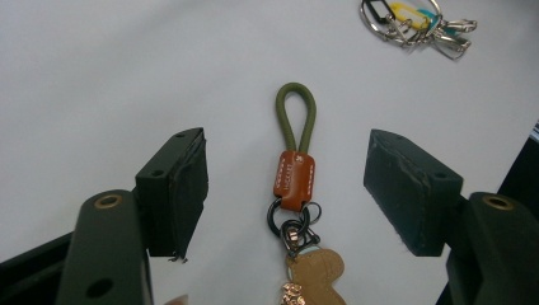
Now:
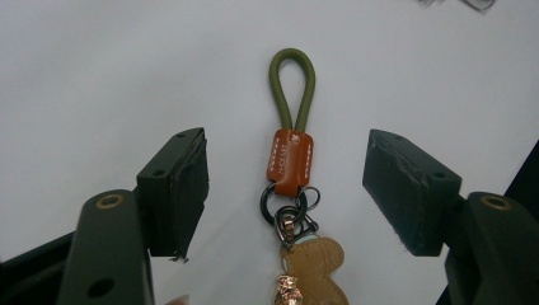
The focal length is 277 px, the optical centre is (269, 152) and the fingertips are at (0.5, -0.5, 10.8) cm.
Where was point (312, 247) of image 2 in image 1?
[314, 257]
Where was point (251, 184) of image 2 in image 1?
[258, 199]
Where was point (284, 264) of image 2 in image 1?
[289, 273]
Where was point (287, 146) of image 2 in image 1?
[292, 166]
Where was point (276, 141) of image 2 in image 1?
[282, 161]
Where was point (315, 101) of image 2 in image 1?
[317, 127]
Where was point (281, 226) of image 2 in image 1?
[287, 238]
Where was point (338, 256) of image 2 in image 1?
[339, 266]
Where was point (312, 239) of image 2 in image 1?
[314, 250]
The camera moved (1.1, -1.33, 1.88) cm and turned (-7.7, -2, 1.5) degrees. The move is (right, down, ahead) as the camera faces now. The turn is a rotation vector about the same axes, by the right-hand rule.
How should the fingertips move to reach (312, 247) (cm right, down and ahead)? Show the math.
In image 1: (314, 257)
Lens distortion: small
Corrected for the turn = (314, 257) rotated by (7.7, 2, -1.5) degrees = (324, 215)
Shift in y = 215 - 247 = -32 px
Pixels from centre = 215 - 152 = 63 px
Depth = (focal length * move down - pixels from centre * move ahead) / shift = (277 * (-1.33) - 63 * 1.88) / (-32) = (-368.41 - 118.44) / (-32) = -486.85 / (-32) = 15.2 cm
Right of the camera = (x - centre x) * depth / focal length = (312 - 269) * 15.2 / 277 = 2.4 cm
Down from the camera = (y - centre y) * depth / focal length = (247 - 152) * 15.2 / 277 = 5.2 cm
From the fingertips = (right, down, depth) - fingertips = (2.4, 5.2, 15.2) - (0.5, -0.5, 10.8) = (1.9, 5.7, 4.4) cm
Would the fingertips close on that exact spot? no
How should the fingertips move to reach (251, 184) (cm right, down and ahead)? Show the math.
In image 1: (258, 199)
Lens distortion: small
Corrected for the turn = (258, 199) rotated by (7.7, 2, -1.5) degrees = (269, 161)
Shift in y = 161 - 184 = -23 px
Pixels from centre = 161 - 152 = 9 px
Depth = (focal length * move down - pixels from centre * move ahead) / shift = (277 * (-1.33) - 9 * 1.88) / (-23) = (-368.41 - 16.92) / (-23) = -385.33 / (-23) = 16.8 cm
Right of the camera = (x - centre x) * depth / focal length = (251 - 269) * 16.8 / 277 = -1.1 cm
Down from the camera = (y - centre y) * depth / focal length = (184 - 152) * 16.8 / 277 = 1.9 cm
From the fingertips = (right, down, depth) - fingertips = (-1.1, 1.9, 16.8) - (0.5, -0.5, 10.8) = (-1.6, 2.4, 6.0) cm
Would the fingertips close on that exact spot? no
